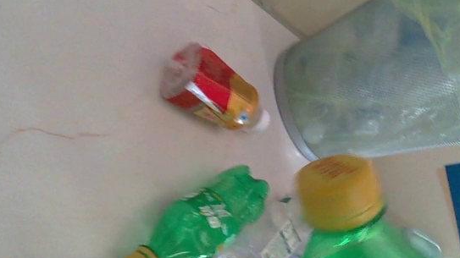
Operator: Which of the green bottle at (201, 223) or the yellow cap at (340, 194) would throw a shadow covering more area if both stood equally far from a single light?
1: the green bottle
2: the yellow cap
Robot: 1
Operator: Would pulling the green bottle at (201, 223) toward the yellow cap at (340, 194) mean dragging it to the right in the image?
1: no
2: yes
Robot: 2
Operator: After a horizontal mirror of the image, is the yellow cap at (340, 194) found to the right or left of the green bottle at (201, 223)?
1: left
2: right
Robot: 1
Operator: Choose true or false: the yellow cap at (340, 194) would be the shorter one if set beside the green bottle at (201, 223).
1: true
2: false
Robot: 1
